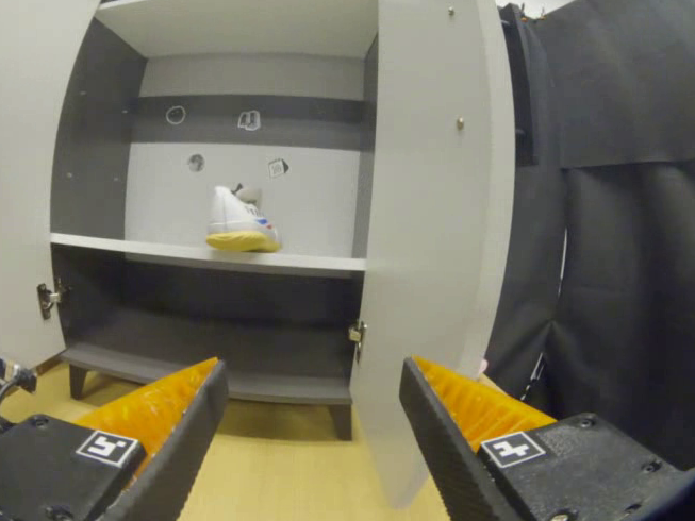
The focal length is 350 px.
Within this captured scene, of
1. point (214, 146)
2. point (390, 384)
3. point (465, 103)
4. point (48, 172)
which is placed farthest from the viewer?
point (214, 146)

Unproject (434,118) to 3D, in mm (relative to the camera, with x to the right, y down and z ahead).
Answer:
(63, -110, 212)

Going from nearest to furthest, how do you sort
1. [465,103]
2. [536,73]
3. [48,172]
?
[465,103], [48,172], [536,73]

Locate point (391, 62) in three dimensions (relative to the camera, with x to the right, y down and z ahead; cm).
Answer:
(5.4, -24.3, 31.2)

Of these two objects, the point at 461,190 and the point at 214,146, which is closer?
the point at 461,190

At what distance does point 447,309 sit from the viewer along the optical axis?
19.2 cm

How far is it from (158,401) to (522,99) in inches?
50.96

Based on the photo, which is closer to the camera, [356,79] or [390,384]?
[390,384]

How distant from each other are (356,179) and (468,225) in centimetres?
51.5

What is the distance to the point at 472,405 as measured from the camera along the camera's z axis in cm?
10.8

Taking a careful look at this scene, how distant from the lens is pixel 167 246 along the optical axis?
368 millimetres

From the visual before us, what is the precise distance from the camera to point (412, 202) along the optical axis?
26.0 cm

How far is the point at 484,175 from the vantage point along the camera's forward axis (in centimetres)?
15.3

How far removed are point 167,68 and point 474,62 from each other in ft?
2.36

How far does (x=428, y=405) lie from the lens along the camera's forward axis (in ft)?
0.38

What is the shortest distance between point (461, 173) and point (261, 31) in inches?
22.26

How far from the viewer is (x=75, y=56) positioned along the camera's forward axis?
301 mm

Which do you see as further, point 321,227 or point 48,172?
point 321,227

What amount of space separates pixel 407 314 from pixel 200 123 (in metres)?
0.61

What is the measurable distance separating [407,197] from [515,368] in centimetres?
114.1

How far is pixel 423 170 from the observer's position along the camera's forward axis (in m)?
0.24

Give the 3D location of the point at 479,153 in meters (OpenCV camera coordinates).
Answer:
(0.069, -0.060, 0.158)

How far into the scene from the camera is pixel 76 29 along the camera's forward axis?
0.27 metres
